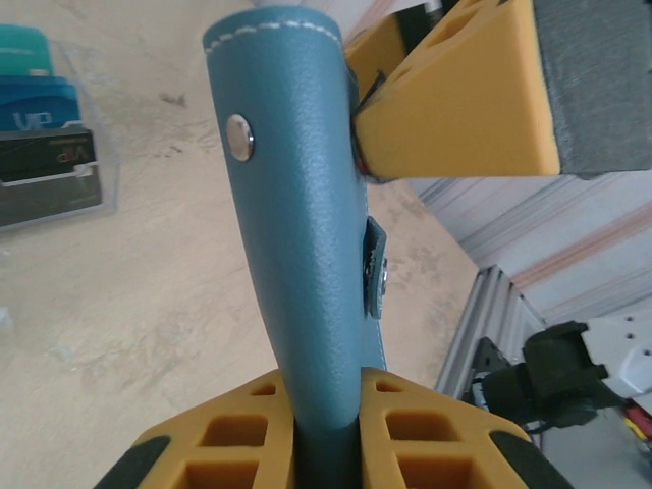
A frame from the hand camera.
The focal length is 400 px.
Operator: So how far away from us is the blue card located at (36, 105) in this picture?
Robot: About 27.0 cm
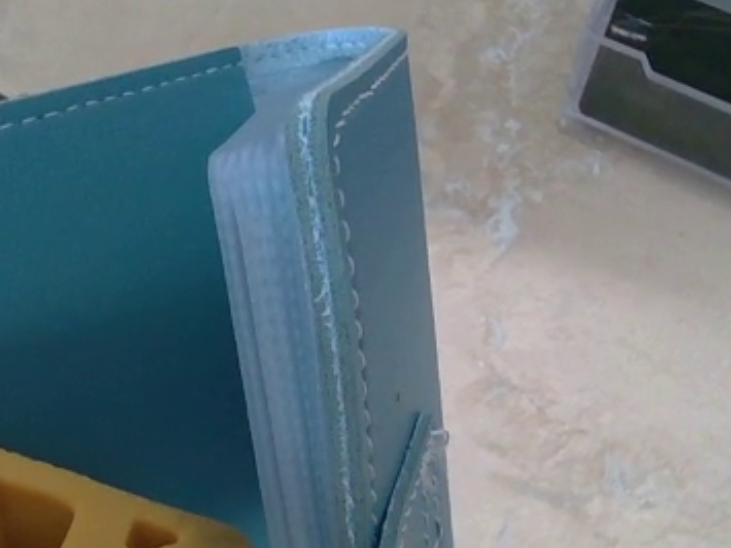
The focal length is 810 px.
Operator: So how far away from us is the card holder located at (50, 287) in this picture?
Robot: About 11.1 cm
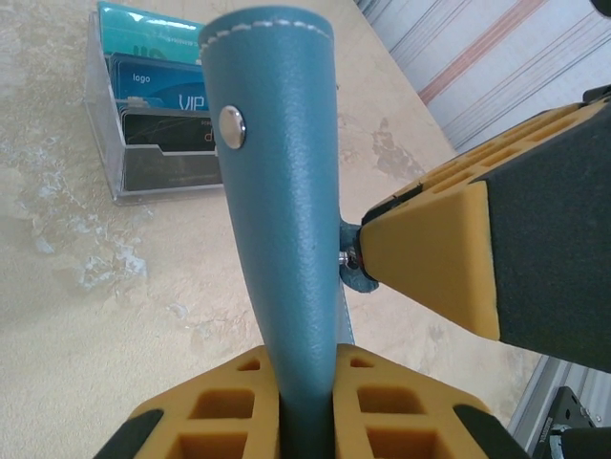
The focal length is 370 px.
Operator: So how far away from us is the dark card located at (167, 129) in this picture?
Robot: About 26.6 cm
